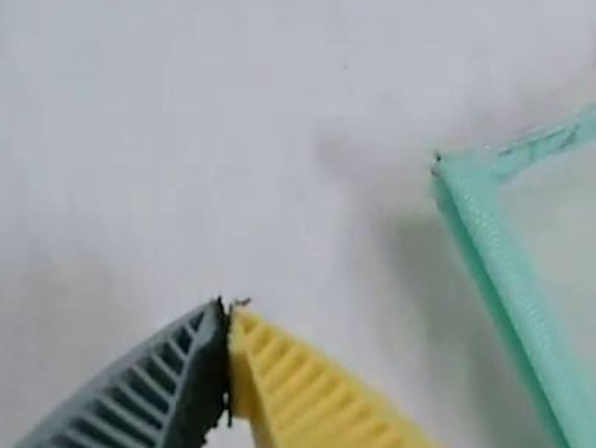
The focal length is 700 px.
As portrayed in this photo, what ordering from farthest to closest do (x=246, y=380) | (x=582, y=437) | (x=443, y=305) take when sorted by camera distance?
(x=443, y=305)
(x=582, y=437)
(x=246, y=380)

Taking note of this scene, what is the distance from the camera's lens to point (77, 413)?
0.099m

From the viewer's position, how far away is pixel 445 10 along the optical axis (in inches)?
8.87

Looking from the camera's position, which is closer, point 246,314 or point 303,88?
point 246,314

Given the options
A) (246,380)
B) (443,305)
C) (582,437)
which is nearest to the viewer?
(246,380)

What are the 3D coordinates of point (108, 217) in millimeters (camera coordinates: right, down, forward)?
(-57, -2, 209)

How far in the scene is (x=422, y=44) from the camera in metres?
0.222

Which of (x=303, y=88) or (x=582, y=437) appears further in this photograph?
(x=303, y=88)

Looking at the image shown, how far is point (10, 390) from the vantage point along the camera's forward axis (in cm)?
19.1

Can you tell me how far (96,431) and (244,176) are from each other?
12.3 cm

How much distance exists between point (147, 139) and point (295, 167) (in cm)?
4.8

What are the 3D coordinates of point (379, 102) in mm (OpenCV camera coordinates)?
(25, -38, 216)

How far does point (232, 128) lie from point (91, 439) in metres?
0.134

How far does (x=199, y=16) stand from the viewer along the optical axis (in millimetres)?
229

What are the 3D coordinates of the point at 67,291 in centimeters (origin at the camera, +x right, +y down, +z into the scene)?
(-6.7, 2.0, 20.2)

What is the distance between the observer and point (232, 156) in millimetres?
213

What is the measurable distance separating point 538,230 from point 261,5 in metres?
0.113

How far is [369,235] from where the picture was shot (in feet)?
0.664

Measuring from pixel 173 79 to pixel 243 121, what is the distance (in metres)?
0.028

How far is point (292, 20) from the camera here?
0.227m

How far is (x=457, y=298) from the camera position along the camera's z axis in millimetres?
195

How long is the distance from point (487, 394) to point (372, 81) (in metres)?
0.099
